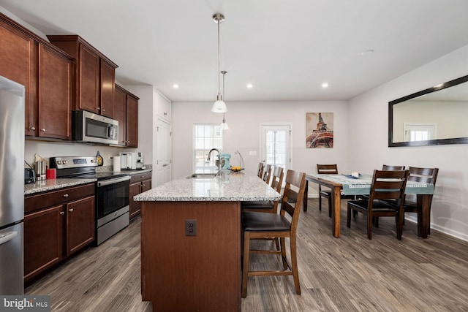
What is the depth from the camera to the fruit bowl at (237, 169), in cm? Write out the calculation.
Opposite edges: (228, 168), (244, 169)
Physical span parallel to the image plane ≈ 25.4 cm
Span in the image = √((244 − 228)² + (169 − 168)²) = 16 px
Focal length ≈ 210 px
Depth = focal length × physical span / span in the image = 210 × 25.4 / 16 = 333.4 cm
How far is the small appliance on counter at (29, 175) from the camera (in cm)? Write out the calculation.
Opposite edges: (29, 168), (29, 183)
Physical span parallel to the image plane ≈ 15.6 cm
Span in the image = 183 − 168 = 15 px
Depth = focal length × physical span / span in the image = 210 × 15.6 / 15 = 218.4 cm
